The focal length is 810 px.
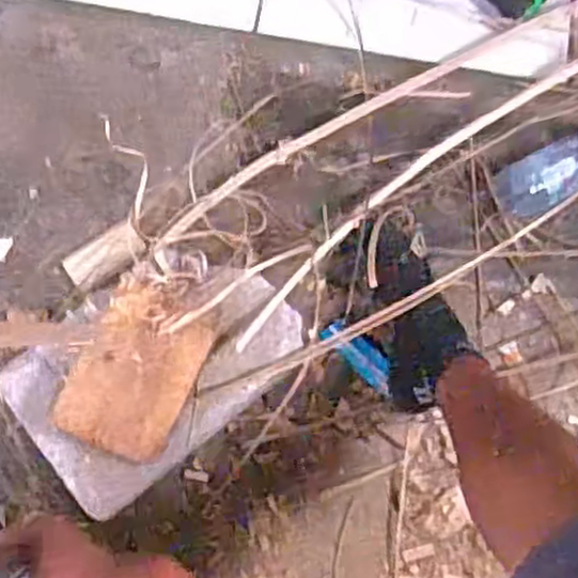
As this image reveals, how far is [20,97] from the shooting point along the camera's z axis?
1036 mm

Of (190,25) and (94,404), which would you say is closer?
(94,404)

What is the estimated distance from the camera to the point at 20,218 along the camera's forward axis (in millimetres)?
1003

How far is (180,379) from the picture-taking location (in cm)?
85.2

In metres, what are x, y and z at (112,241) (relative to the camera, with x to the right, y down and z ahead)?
(-0.211, -0.056, 0.967)

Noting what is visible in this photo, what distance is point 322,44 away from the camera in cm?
104.7

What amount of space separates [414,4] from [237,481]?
645mm

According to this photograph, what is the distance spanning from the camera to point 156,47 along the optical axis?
1043 millimetres

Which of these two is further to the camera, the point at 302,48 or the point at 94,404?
the point at 302,48

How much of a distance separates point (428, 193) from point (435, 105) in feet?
0.395

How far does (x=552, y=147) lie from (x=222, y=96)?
0.424 m

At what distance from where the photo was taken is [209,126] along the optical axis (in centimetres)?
102.8

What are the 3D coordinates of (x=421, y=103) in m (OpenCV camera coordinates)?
(0.170, -0.239, 1.039)

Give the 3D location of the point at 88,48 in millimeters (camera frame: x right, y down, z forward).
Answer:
(-262, -314, 1043)

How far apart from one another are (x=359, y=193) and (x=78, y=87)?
391 millimetres

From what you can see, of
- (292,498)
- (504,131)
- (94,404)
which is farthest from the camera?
(504,131)

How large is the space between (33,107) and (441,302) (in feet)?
1.880

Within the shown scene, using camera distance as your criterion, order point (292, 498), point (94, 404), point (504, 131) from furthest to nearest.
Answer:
point (504, 131), point (292, 498), point (94, 404)

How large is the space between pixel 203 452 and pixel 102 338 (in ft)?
0.613

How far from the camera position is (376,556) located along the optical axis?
915 millimetres

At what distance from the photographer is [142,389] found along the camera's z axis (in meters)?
0.831

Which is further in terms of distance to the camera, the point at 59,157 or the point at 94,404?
the point at 59,157

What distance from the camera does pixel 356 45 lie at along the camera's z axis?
3.422ft
